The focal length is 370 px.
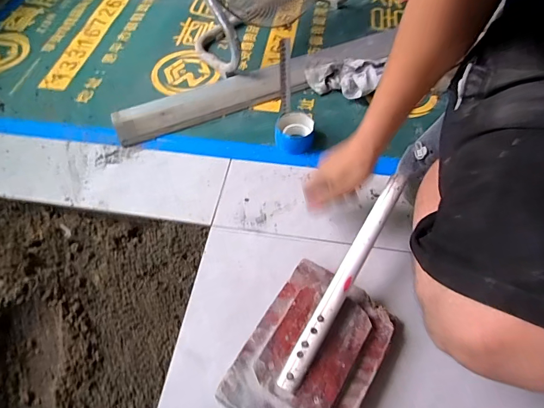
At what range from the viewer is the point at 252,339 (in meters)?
0.497

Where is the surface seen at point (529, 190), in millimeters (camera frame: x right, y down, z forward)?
(200, -11, 289)

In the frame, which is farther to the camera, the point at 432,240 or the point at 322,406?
the point at 322,406

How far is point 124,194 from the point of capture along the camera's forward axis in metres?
0.673

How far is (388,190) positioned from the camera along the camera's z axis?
1.747 ft

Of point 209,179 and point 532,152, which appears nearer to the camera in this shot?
point 532,152

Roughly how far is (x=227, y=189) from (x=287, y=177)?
115 mm

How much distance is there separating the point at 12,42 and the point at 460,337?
1.159m

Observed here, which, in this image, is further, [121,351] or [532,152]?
[121,351]

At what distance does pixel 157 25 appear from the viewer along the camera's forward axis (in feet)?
3.305

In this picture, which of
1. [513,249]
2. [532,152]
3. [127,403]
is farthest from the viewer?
[127,403]

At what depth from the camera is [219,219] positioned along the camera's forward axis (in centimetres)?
64.4

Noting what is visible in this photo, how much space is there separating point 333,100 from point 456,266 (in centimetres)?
59.2

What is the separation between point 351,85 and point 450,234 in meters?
0.578

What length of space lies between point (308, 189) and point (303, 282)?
13.9cm

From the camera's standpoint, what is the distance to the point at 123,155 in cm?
73.6

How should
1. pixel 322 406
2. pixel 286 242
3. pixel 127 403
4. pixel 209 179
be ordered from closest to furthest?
pixel 322 406 < pixel 127 403 < pixel 286 242 < pixel 209 179

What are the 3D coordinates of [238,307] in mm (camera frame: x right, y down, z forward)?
(-50, 156, 561)

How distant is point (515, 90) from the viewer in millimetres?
357

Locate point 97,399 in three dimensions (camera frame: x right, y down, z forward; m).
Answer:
(-0.232, 0.259, 0.496)

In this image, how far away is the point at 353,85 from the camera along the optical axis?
81.0cm

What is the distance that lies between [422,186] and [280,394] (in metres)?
0.291

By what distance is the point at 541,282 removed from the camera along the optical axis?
254mm
